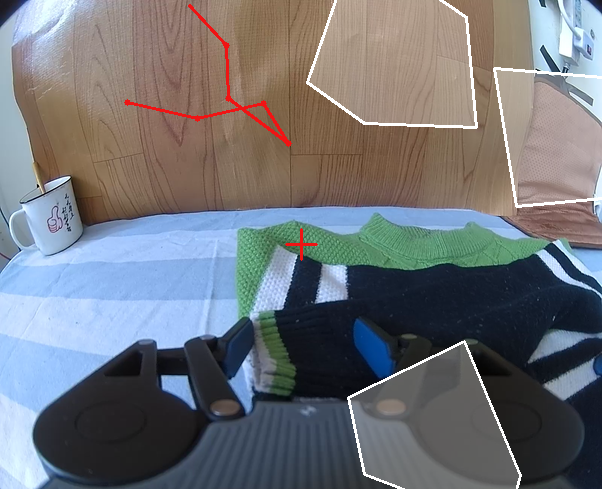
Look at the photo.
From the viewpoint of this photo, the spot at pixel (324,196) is 35 cm away.
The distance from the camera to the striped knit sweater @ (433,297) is 18 cm.
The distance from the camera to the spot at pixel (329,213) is 34 cm.
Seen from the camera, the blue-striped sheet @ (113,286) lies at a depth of 22 cm.
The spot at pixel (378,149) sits 32 cm from the camera.
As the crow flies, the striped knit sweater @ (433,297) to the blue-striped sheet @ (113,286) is 27 cm.
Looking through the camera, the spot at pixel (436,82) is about 27 cm away.
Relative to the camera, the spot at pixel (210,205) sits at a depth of 34 cm.
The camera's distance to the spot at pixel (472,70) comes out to 25 cm.
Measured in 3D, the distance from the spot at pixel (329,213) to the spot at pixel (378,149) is 10 cm.
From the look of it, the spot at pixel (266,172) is 32 cm from the camera.
